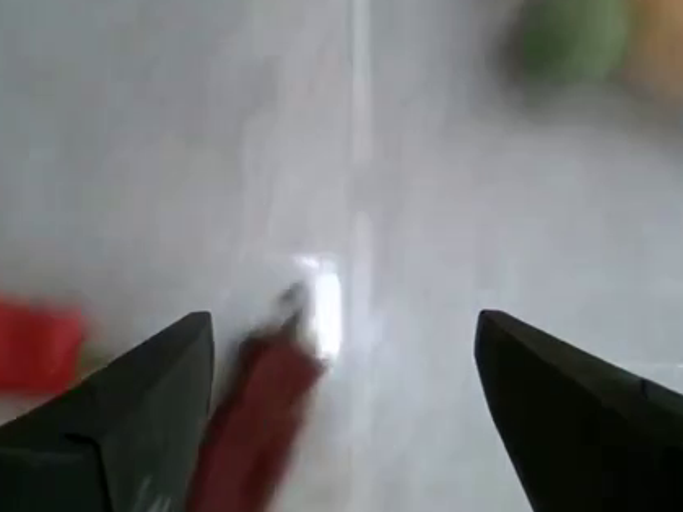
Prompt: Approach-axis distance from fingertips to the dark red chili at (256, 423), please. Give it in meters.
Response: 0.057

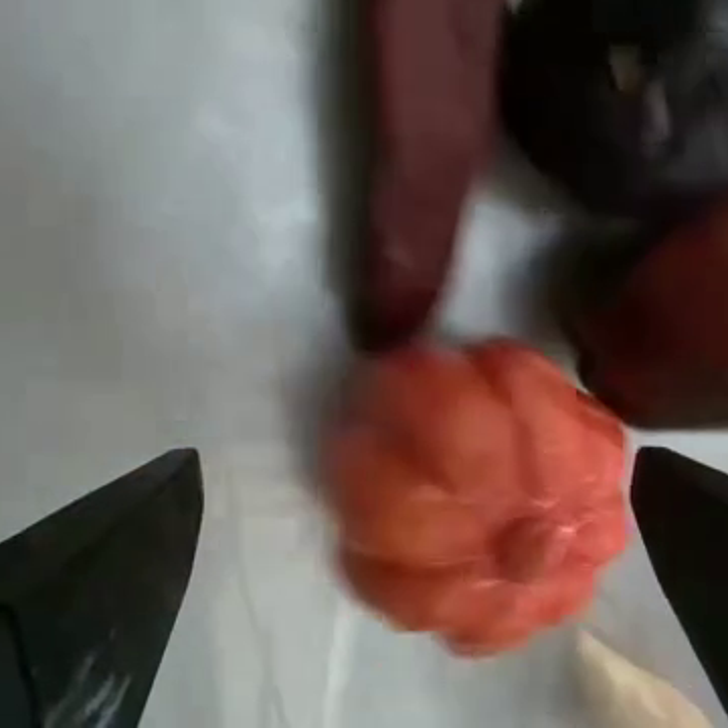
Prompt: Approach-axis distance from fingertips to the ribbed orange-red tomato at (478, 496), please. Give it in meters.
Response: 0.026

